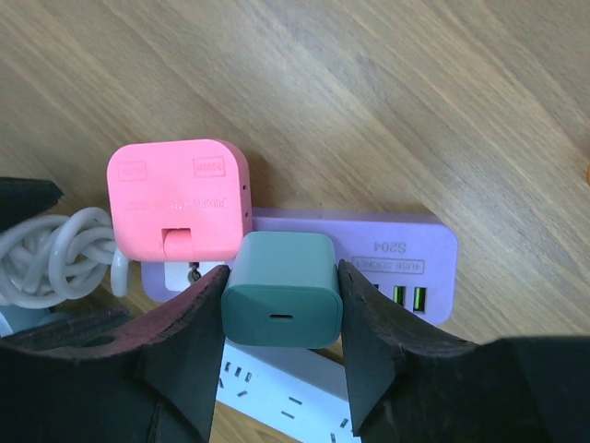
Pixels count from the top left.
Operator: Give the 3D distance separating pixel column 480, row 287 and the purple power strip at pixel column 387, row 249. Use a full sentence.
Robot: distance from pixel column 480, row 287 to the purple power strip at pixel column 387, row 249 is roughly 6.8 cm
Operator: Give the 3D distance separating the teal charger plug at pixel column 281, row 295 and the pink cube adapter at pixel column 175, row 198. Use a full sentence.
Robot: distance from the teal charger plug at pixel column 281, row 295 to the pink cube adapter at pixel column 175, row 198 is roughly 7.3 cm
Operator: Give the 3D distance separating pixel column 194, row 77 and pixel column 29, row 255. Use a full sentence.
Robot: distance from pixel column 194, row 77 to pixel column 29, row 255 is roughly 13.0 cm
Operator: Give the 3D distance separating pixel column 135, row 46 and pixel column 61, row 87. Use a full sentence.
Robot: distance from pixel column 135, row 46 to pixel column 61, row 87 is roughly 5.5 cm
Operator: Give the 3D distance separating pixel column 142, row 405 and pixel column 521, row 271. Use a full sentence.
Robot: distance from pixel column 142, row 405 to pixel column 521, row 271 is roughly 18.9 cm
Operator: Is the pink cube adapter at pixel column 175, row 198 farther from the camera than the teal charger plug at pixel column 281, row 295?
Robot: yes
